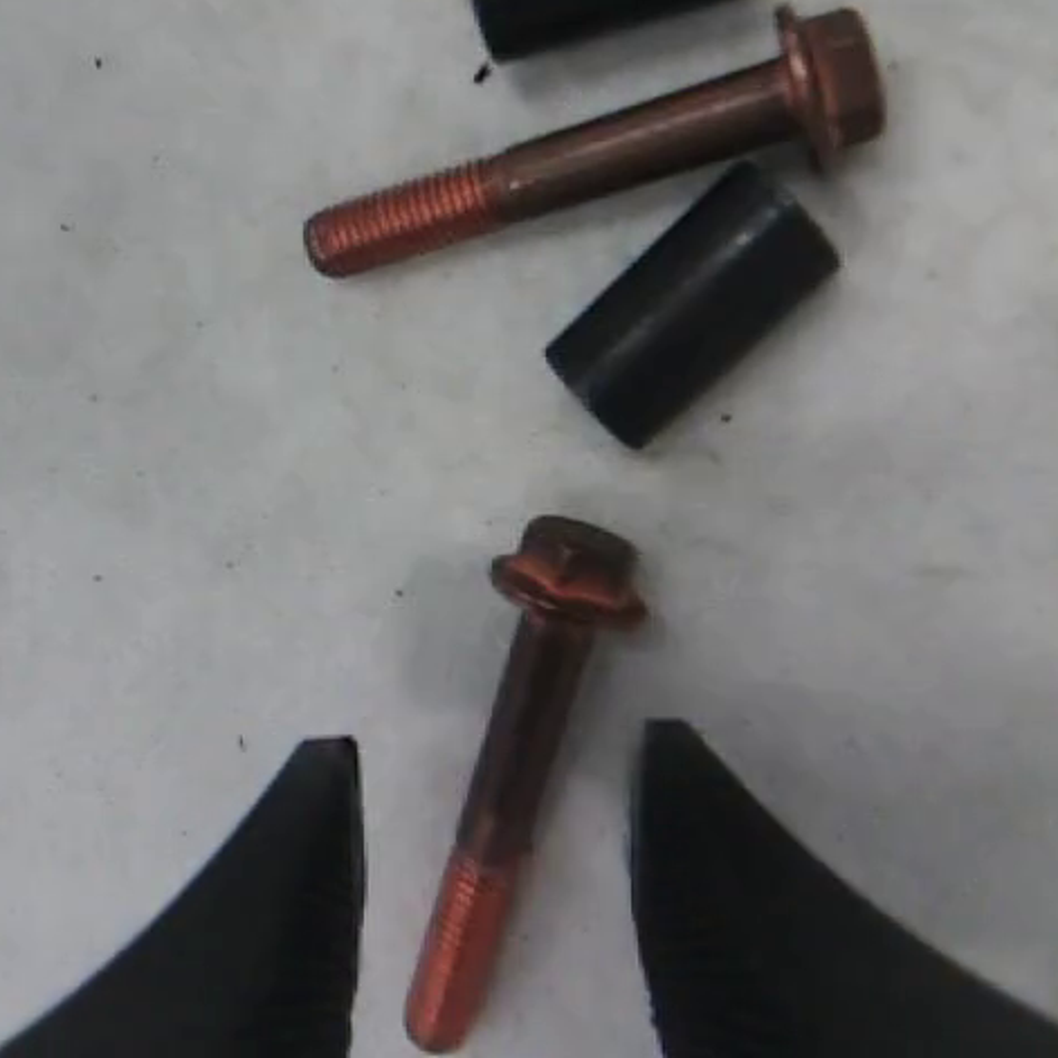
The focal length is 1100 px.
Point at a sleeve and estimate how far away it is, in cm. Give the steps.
Position in the image: (688, 306)
Opposite edges: (584, 406), (798, 205)
Span in the image = √((798 - 584)² + (406 - 205)²) = 294 px
Actual span ≈ 3.3 cm
Depth = focal length × actual span / span in the image = 1100 × 3.3 / 294 = 12.3 cm
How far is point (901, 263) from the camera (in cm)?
13.7
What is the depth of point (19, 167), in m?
0.156
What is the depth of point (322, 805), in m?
0.099
